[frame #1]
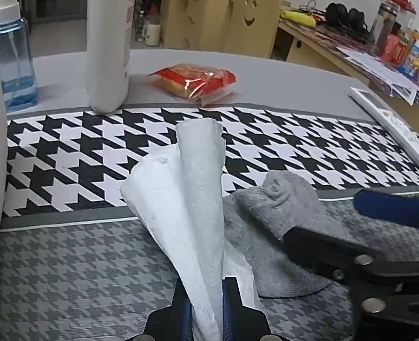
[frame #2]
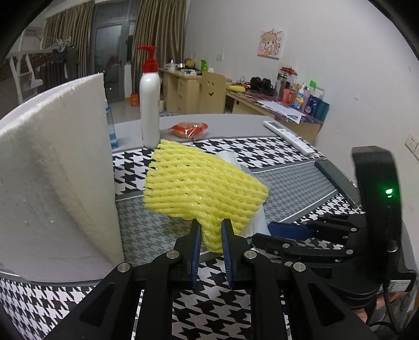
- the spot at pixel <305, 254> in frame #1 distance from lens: 0.127 m
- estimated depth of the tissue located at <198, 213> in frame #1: 0.104 m
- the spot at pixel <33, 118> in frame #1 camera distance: 0.225 m
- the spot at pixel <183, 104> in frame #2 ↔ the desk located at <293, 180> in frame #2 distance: 1.750 m
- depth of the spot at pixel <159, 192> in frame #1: 0.114 m
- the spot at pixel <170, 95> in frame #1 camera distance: 0.287 m
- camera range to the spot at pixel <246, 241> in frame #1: 0.167 m
